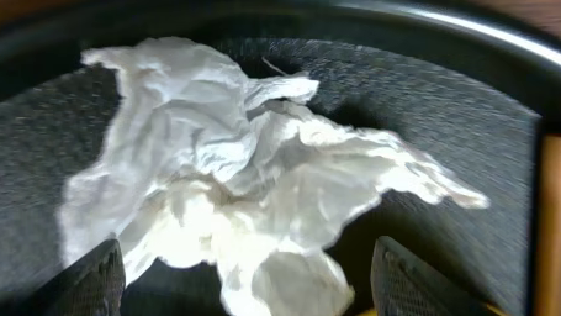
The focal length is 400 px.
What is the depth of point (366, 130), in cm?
11.6
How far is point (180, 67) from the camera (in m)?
0.101
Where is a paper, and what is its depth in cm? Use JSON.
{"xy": [229, 182], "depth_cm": 11.0}
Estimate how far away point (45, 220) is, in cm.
12.3
